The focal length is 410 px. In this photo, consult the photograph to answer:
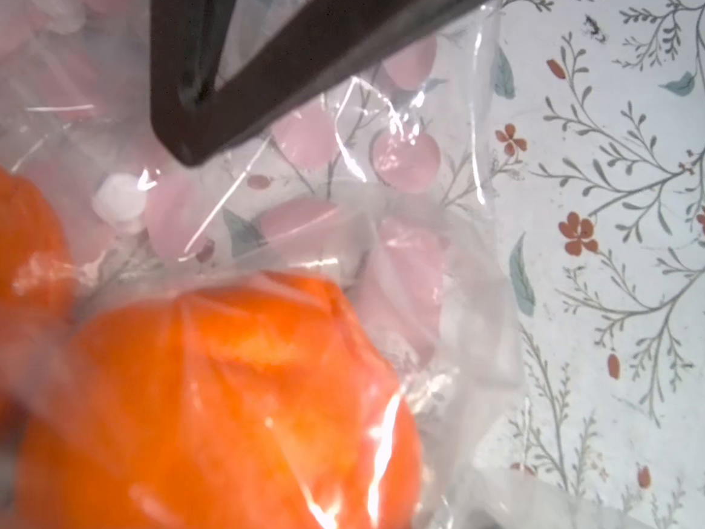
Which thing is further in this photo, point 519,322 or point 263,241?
point 519,322

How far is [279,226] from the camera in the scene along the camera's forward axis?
0.137m

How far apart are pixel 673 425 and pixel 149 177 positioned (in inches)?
8.15

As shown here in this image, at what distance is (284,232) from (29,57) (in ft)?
0.323

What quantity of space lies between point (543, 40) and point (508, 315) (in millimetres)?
140

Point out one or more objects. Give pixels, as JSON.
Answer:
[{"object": "orange", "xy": [220, 441]}]

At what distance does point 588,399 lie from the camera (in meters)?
0.162

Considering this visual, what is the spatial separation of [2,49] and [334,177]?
0.116m

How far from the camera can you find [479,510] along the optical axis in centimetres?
13.1

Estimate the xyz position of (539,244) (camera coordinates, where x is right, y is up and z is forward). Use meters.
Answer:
(0.072, 0.006, 0.180)

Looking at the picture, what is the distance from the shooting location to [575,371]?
0.164 metres

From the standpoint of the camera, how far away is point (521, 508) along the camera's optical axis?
137mm

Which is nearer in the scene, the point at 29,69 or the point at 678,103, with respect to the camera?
the point at 29,69

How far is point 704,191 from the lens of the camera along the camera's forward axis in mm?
229

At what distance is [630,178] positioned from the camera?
214 millimetres

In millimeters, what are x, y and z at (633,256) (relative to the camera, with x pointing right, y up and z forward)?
(115, 2, 196)

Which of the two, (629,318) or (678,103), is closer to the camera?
(629,318)

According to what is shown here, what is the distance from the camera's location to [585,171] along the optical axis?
0.204 m
